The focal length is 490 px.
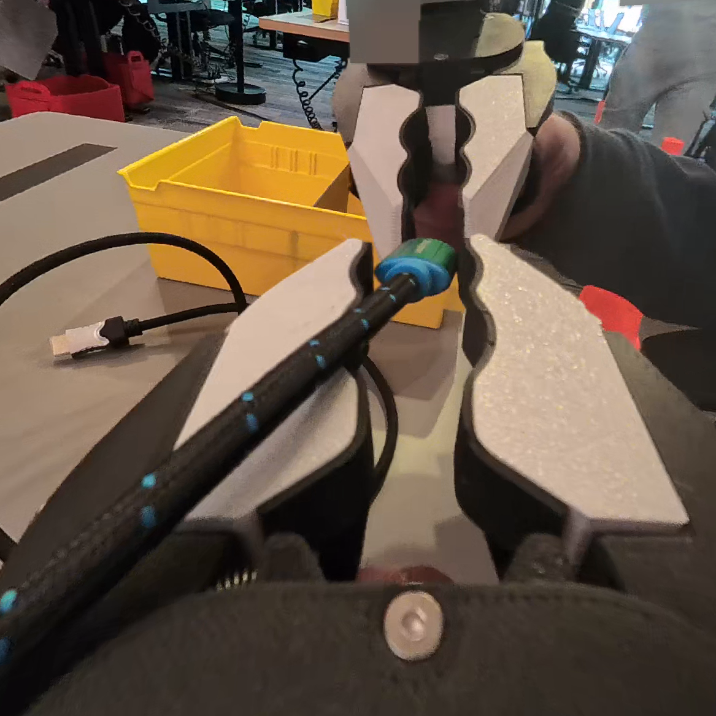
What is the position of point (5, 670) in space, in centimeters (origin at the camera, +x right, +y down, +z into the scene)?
(-3.4, 3.0, 5.9)

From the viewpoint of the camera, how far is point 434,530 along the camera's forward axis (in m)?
0.30

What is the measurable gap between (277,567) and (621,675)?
3.7 cm

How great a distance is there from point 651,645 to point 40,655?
0.201 ft

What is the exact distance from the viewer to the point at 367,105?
18.6 cm

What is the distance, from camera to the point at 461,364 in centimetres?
40.8

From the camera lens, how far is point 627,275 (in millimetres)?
297

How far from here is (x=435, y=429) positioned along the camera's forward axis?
354 millimetres

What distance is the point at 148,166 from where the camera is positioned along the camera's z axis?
0.43 meters

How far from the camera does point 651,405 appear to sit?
0.244 feet

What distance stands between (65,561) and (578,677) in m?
0.05

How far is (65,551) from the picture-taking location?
6.2 centimetres

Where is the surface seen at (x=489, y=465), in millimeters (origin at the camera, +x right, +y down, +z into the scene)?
(19, 14, 70)

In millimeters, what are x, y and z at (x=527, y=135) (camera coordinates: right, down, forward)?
(60, -78, 157)

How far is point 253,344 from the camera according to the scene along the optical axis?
0.09 m
